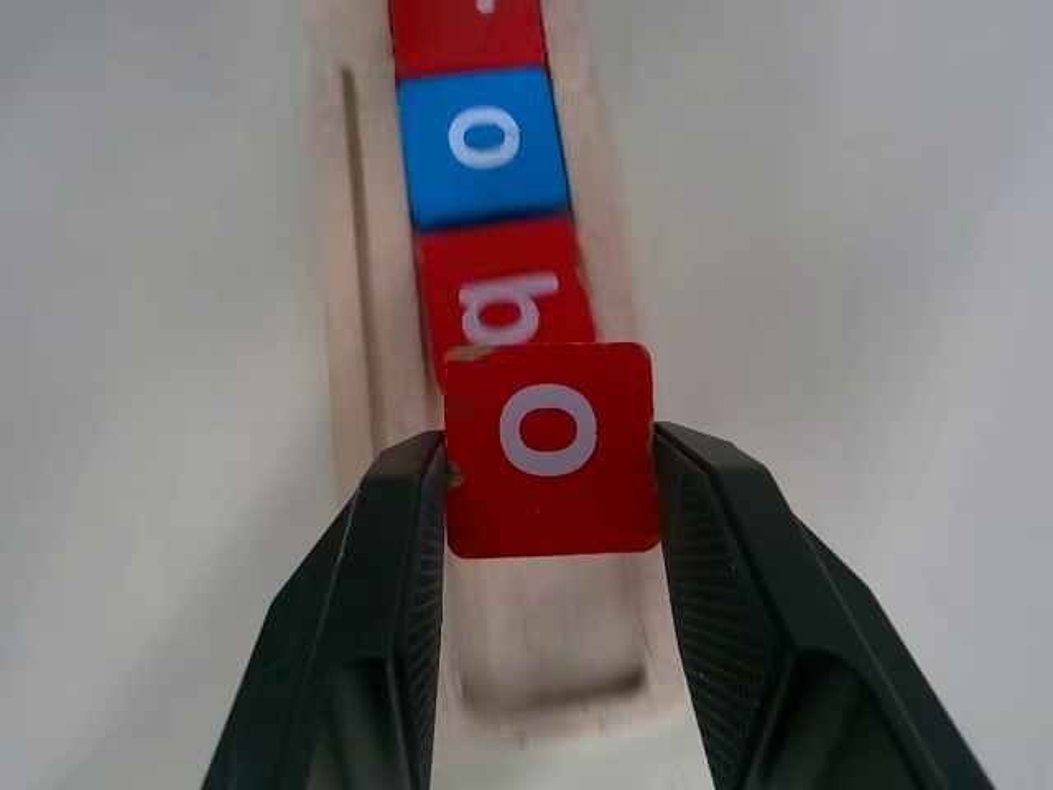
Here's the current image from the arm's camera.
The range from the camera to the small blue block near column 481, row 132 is 12 centimetres.
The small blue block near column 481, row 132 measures 3 centimetres across.
